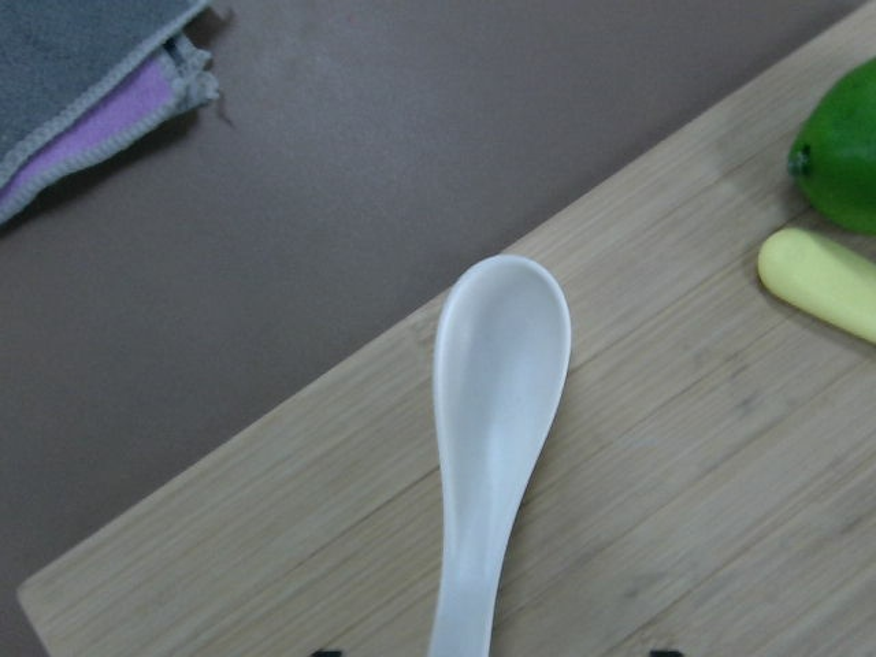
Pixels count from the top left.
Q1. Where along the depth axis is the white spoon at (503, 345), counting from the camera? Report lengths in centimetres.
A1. approx. 17.8 centimeters

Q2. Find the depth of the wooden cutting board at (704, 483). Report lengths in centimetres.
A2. approx. 18.0 centimeters

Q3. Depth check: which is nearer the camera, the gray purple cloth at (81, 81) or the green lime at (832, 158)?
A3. the green lime

